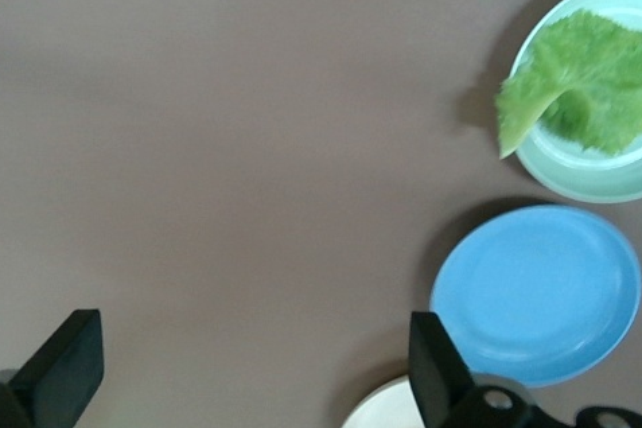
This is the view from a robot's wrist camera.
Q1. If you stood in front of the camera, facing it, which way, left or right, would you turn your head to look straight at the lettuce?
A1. left

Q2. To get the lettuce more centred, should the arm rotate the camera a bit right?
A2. yes

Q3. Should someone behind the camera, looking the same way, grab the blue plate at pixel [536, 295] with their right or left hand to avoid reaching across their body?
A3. right

